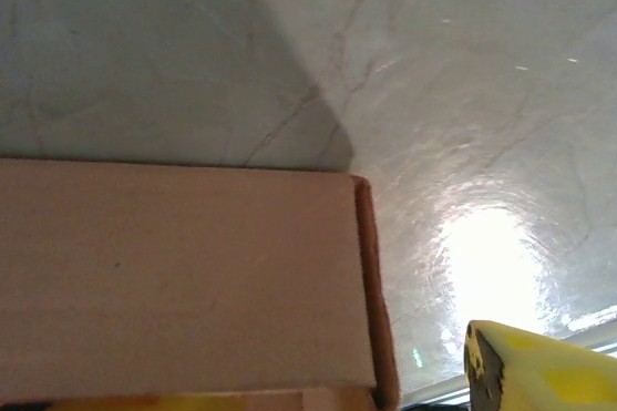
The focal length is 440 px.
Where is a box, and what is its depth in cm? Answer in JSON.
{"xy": [153, 280], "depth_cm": 6.6}
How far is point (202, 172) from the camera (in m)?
0.08
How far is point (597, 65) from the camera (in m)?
0.07
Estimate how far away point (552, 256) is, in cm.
12.6
